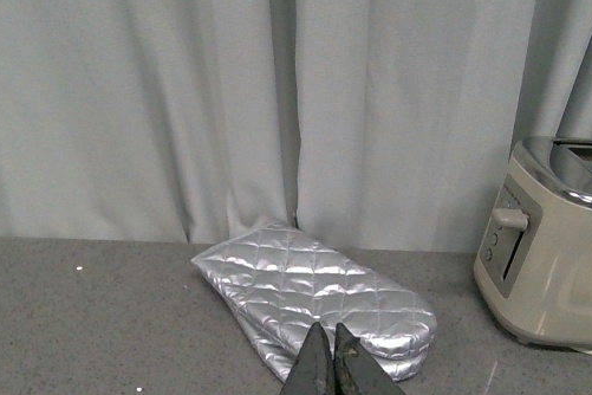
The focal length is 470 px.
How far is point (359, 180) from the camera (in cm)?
60.4
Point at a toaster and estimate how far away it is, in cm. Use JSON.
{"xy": [564, 267], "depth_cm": 44.2}
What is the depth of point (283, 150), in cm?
59.7
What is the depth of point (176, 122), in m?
0.581
